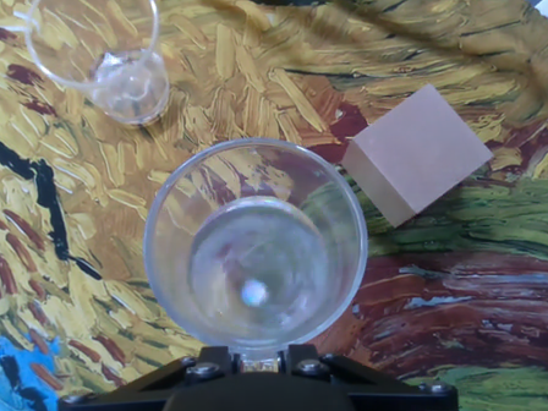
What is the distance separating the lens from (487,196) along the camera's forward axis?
38.2 cm

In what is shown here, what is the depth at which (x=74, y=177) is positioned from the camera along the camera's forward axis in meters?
0.386

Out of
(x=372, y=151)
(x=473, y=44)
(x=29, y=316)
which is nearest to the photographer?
(x=372, y=151)

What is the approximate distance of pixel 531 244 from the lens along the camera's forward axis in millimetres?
376

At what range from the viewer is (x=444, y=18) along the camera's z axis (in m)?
0.407

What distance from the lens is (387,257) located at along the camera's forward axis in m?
0.372

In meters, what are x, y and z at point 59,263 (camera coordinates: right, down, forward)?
(-0.145, 0.039, 0.374)

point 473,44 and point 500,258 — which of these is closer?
point 500,258

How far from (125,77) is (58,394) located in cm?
20.7

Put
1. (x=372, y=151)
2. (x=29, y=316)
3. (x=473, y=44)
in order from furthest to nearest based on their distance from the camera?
(x=473, y=44)
(x=29, y=316)
(x=372, y=151)

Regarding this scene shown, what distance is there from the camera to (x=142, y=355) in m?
0.363

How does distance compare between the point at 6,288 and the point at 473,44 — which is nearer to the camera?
the point at 6,288

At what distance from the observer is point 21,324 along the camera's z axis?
368 mm

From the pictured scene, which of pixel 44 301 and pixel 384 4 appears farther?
pixel 384 4

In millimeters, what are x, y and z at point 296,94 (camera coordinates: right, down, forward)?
(16, -79, 396)

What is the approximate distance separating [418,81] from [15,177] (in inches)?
11.50

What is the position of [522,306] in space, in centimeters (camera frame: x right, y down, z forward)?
(16.3, 6.6, 36.7)

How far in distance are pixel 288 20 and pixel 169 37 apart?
0.088 metres

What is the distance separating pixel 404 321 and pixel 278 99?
0.175 m

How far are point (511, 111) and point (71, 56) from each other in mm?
318

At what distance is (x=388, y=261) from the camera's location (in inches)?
14.61

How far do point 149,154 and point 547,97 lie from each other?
28.4cm

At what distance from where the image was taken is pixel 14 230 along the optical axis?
1.245ft
